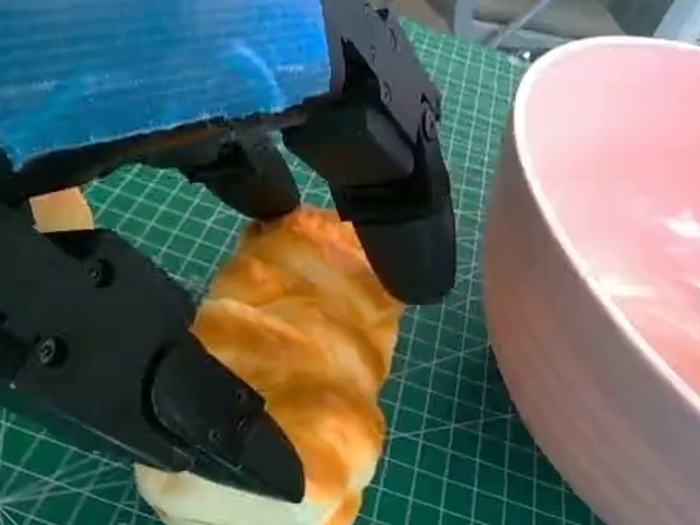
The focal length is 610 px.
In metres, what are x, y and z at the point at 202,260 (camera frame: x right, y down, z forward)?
(-0.055, -0.001, 0.227)

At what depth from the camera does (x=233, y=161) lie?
0.152m

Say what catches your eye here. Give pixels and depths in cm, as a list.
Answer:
- bowl (682, 295): 25.5 cm
- bread (296, 325): 15.8 cm

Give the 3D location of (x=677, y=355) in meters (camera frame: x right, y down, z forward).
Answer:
(0.131, 0.037, 0.245)

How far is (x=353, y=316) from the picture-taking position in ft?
0.544

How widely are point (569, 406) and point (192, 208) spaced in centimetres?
16.1

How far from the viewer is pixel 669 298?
0.254 m

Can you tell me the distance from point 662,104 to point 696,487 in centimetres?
16.2

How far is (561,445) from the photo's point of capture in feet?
0.512

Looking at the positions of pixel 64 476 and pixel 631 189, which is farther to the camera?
pixel 631 189

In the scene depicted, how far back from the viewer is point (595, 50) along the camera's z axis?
205 millimetres

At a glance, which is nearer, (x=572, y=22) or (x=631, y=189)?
(x=631, y=189)

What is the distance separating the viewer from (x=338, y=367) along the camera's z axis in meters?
0.154

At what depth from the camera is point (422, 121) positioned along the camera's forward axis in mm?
137

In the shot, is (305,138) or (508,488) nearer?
(305,138)

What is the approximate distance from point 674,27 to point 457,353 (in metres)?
1.479

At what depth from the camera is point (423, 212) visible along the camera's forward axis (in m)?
0.142

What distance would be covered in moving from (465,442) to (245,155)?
0.120 m
